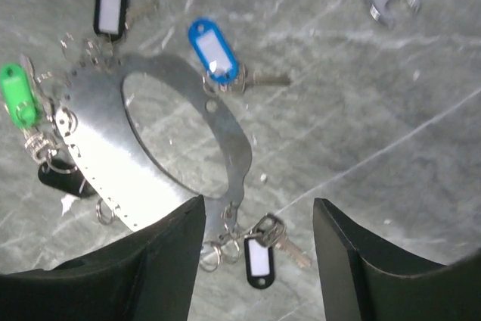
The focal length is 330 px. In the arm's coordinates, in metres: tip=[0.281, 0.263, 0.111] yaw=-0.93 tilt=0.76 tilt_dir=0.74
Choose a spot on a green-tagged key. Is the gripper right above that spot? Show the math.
Green-tagged key: pixel (16, 95)
Spot straight below the gripper: (277, 173)
Offset right in the image ≈ -0.199 m
Offset up in the image ≈ 0.060 m
Image right, in the arm's axes = (cos(yaw), sin(yaw)) = (cos(-0.93), sin(-0.93)) = (0.598, -0.802)
Image up, in the arm's axes = (-sin(yaw), cos(yaw)) = (0.802, 0.598)
Move = offset right × image right + offset up × image up = -0.199 × (0.598, -0.802) + 0.060 × (0.802, 0.598) = (-0.071, 0.195) m
Goal = tip + move = (0.281, 0.263) + (-0.071, 0.195) = (0.210, 0.458) m
Distance to move = √((-0.071)² + 0.195²) = 0.208 m
Lined up (within 0.02 m)? 0.208 ≥ 0.02, so no
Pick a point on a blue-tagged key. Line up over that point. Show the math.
Blue-tagged key: pixel (212, 50)
Spot straight below the gripper: (277, 173)
Offset right in the image ≈ -0.044 m
Offset up in the image ≈ 0.089 m
Image right, in the arm's axes = (cos(yaw), sin(yaw)) = (cos(-0.93), sin(-0.93)) = (0.598, -0.802)
Image up, in the arm's axes = (-sin(yaw), cos(yaw)) = (0.802, 0.598)
Move = offset right × image right + offset up × image up = -0.044 × (0.598, -0.802) + 0.089 × (0.802, 0.598) = (0.045, 0.089) m
Goal = tip + move = (0.281, 0.263) + (0.045, 0.089) = (0.326, 0.352) m
Distance to move = √(0.045² + 0.089²) = 0.100 m
Lined up before the move (within 0.02 m)? 0.100 ≥ 0.02, so no
